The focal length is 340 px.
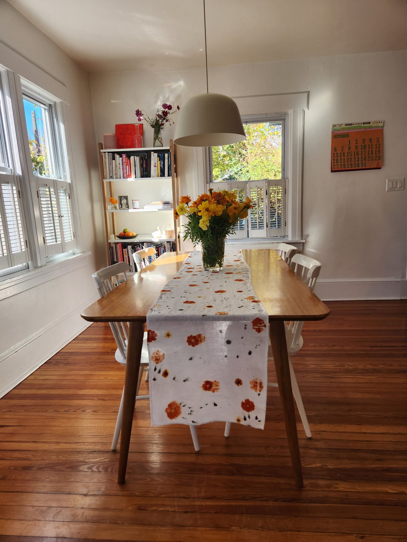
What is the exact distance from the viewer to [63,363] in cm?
257

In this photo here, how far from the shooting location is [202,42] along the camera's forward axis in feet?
10.0

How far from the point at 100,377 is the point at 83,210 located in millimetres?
1863

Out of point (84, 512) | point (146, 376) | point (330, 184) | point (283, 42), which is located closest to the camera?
point (84, 512)

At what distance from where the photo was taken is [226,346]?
125 centimetres

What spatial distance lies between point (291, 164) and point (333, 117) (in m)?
0.63

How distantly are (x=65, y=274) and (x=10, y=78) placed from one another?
1.55 meters

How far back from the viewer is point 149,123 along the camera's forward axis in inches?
146

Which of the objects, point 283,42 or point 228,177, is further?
point 228,177

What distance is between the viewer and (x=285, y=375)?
4.27 ft

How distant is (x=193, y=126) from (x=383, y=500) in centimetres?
180

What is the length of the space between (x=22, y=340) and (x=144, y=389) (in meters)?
0.98

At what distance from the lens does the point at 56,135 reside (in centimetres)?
308

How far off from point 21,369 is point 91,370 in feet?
1.53

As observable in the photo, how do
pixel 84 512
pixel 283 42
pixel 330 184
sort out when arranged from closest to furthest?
pixel 84 512, pixel 283 42, pixel 330 184

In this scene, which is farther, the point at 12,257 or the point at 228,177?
the point at 228,177

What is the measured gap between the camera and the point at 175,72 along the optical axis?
3586mm

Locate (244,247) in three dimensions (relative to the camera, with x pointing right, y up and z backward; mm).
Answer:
(463, 265, -3832)

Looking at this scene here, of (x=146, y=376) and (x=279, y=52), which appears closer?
(x=146, y=376)

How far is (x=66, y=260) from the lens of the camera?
9.97 feet

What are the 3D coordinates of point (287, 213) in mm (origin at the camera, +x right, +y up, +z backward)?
(954, 654, -3826)

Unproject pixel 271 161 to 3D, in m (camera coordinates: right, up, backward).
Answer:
(0.76, 1.24, -3.80)

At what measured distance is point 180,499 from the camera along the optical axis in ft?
4.34
